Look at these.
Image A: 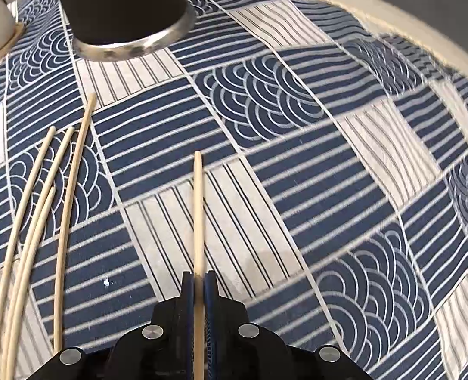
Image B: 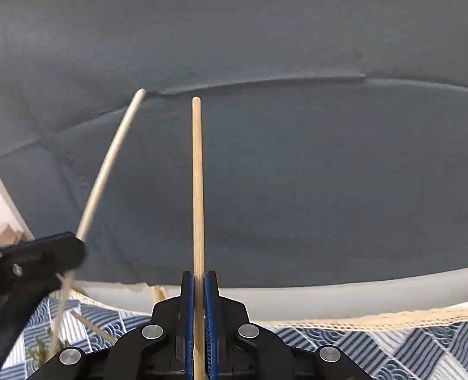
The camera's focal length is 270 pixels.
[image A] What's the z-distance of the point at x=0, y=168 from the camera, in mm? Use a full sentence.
The z-distance from the camera to the point at x=0, y=168 is 135 millimetres.
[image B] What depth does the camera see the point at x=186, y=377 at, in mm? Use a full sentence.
The estimated depth of the point at x=186, y=377 from the camera is 58 millimetres.
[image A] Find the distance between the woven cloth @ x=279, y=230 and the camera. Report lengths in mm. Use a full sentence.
The estimated depth of the woven cloth @ x=279, y=230 from the camera is 134 millimetres.
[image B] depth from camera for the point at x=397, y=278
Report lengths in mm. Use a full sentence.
The camera is separated from the point at x=397, y=278 by 368 millimetres.
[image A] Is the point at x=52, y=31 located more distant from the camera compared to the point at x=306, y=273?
Yes.
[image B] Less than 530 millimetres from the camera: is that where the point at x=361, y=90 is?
Yes.
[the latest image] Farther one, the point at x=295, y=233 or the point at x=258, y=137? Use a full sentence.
Depth comparison of the point at x=295, y=233 and the point at x=258, y=137: the farther is the point at x=295, y=233.
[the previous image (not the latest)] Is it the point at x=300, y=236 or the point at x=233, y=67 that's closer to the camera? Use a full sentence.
Of the point at x=300, y=236 and the point at x=233, y=67, the camera is closer to the point at x=300, y=236.
